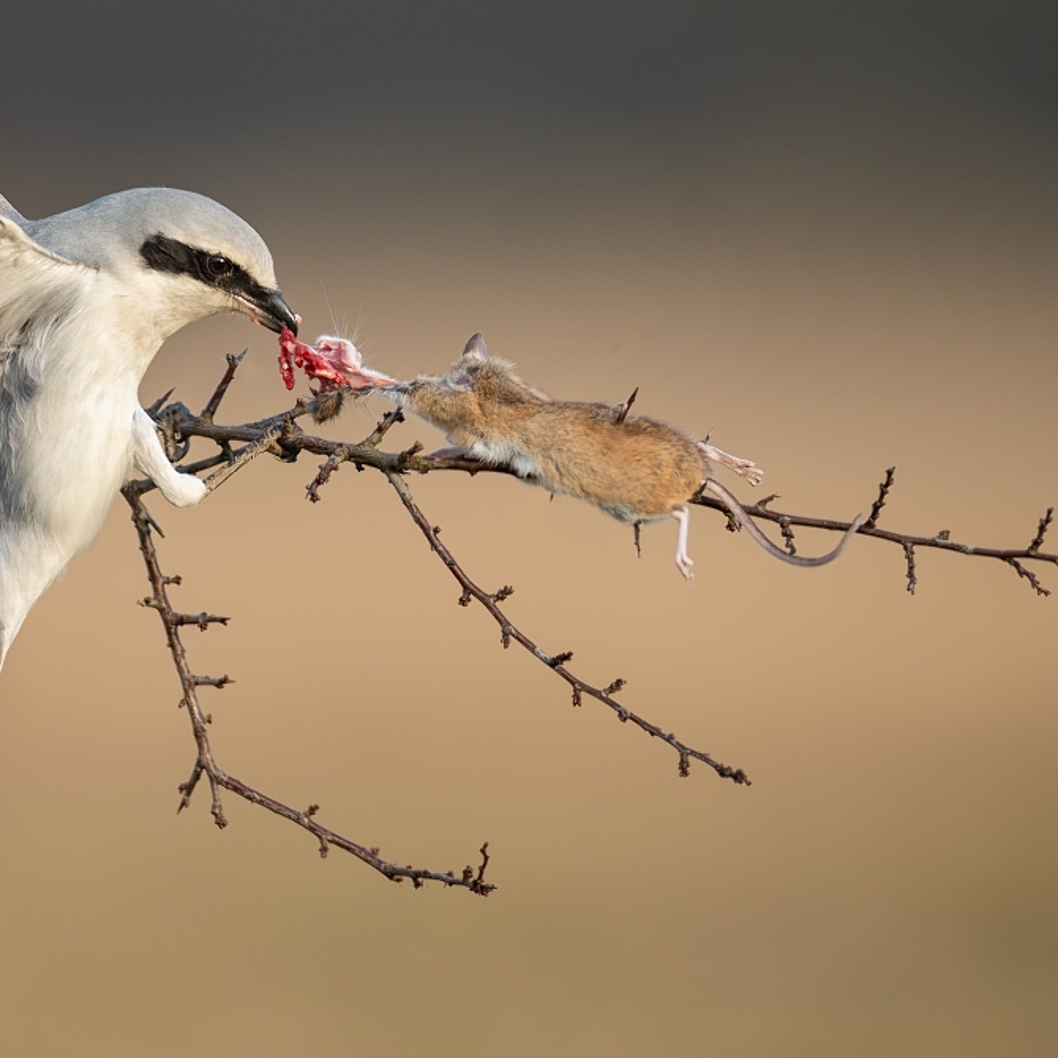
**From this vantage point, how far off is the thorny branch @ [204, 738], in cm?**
About 61.4 centimeters

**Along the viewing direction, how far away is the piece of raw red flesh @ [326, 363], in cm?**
About 71.1 centimeters

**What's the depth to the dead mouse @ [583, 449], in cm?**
About 64.1 centimeters

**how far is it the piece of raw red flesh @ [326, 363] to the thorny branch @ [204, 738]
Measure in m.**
About 0.158 meters

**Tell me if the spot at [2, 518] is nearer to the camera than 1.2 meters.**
Yes

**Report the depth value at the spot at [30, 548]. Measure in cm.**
About 70.0 centimeters

